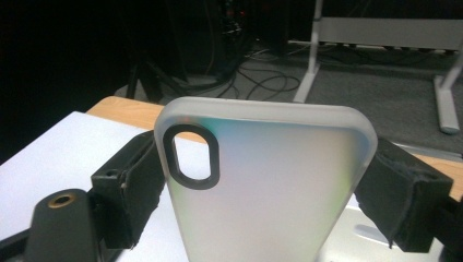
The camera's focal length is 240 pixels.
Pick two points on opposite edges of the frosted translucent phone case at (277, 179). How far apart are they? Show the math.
Physical size ≈ 6.6 cm
Edge pixels: (166, 179), (359, 179)
Size in the image = 359 - 166 = 193 px
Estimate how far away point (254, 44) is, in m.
2.147
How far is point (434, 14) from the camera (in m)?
1.289
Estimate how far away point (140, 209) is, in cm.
7.4
